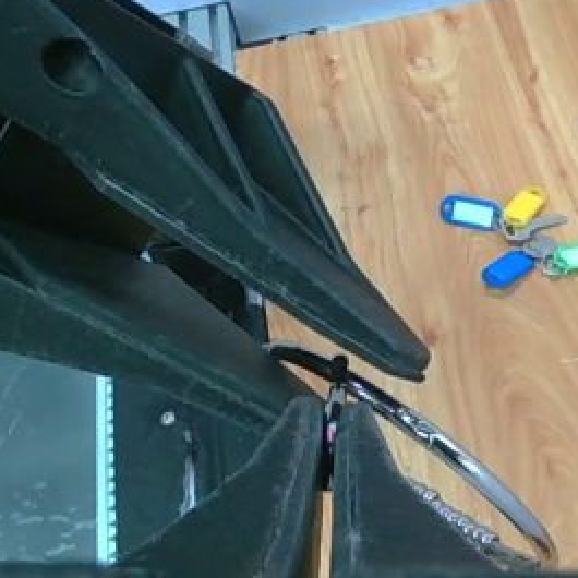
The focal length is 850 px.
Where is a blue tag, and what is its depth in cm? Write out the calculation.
Location: (513, 267)
Opposite edges: (486, 285), (530, 256)
Span in pixels = sqrt((530 - 486)^2 + (285 - 256)^2) = 53 px
Real span: about 4.1 cm
Depth = focal length * real span / span in pixels = 850 * 4.1 / 53 = 65.8 cm
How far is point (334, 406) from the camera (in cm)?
14.2
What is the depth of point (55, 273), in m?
0.148
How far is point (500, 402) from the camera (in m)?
0.585
